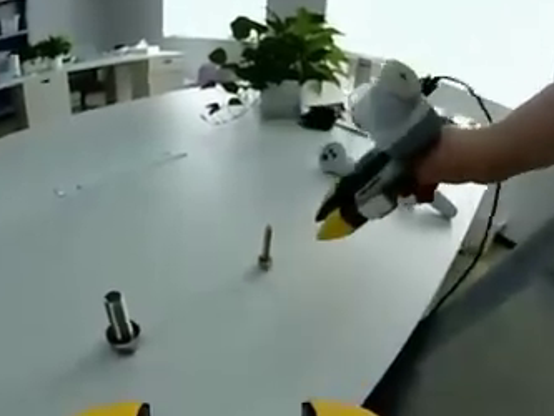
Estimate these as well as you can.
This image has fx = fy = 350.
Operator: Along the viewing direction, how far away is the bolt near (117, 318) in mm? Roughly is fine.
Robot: Roughly 282 millimeters.
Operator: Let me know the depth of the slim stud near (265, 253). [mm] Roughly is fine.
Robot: I'd estimate 429 millimeters.
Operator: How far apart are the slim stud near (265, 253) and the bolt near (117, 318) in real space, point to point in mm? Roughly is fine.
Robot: Approximately 199 millimeters.
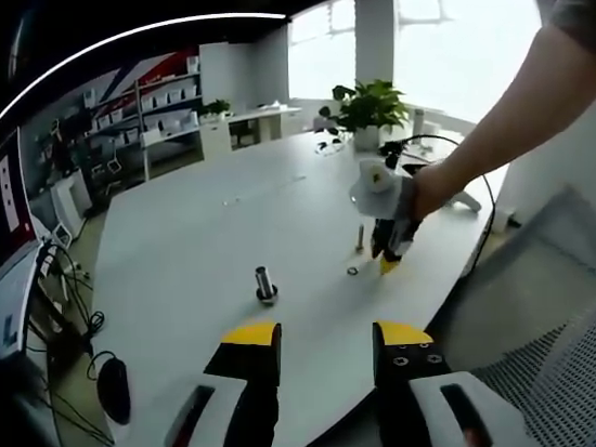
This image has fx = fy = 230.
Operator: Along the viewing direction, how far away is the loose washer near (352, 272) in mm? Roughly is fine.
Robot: Roughly 387 millimeters.
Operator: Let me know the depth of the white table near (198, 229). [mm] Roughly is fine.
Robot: I'd estimate 548 millimeters.
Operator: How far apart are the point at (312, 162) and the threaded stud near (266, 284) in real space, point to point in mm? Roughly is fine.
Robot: Approximately 665 millimeters.
